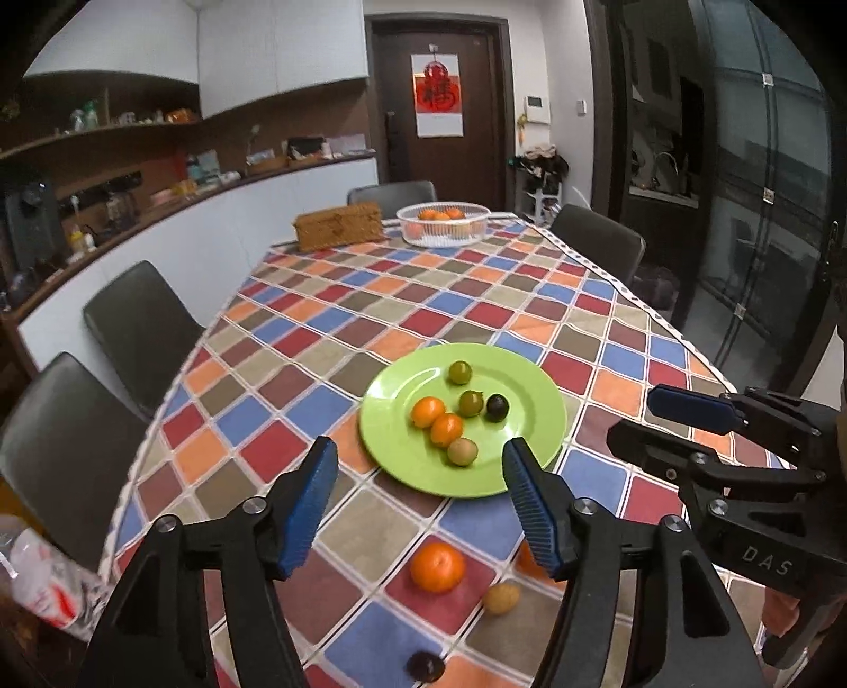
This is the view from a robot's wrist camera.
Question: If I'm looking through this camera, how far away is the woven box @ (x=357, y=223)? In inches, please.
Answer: 33.2

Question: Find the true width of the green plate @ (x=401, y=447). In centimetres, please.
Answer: 21.3

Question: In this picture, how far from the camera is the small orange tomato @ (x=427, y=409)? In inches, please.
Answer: 12.6

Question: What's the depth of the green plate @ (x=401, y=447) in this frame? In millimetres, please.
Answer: 307

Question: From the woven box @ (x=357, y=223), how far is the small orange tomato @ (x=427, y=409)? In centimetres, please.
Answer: 70.1

